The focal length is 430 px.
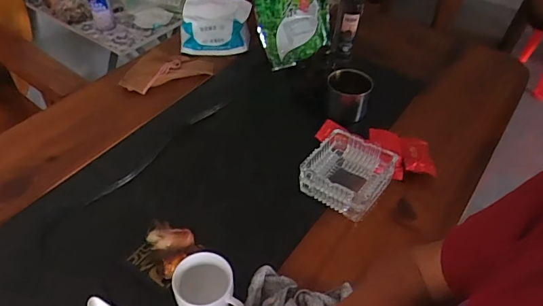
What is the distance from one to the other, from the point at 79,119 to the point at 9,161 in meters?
0.14

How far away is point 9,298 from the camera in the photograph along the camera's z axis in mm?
598

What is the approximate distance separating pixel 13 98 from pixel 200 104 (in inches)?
29.72

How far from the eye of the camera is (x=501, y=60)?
101.4 centimetres

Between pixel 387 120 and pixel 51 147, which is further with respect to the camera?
pixel 387 120

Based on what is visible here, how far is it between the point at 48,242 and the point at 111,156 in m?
0.23

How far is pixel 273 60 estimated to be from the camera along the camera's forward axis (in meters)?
0.99

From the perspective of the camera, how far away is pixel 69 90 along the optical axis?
3.382 ft

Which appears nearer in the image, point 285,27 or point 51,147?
point 51,147

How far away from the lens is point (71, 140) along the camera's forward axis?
0.80 metres

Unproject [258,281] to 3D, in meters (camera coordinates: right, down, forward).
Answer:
(-0.018, 0.172, 0.581)

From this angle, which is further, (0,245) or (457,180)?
(457,180)

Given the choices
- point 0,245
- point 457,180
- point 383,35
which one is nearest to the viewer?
point 0,245

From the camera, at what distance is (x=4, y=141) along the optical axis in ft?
2.48

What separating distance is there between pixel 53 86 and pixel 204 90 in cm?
38.7

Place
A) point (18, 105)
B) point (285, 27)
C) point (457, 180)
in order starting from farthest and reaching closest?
point (18, 105) > point (285, 27) > point (457, 180)

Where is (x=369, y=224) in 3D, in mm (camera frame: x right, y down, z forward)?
(158, 114, 697)

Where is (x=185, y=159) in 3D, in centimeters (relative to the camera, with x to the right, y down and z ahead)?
(-16.0, 1.2, 80.5)

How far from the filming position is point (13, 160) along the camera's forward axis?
29.00 inches

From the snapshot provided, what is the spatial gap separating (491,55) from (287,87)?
1.682ft

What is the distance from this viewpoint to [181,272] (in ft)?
1.84

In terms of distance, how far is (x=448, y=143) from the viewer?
2.734ft
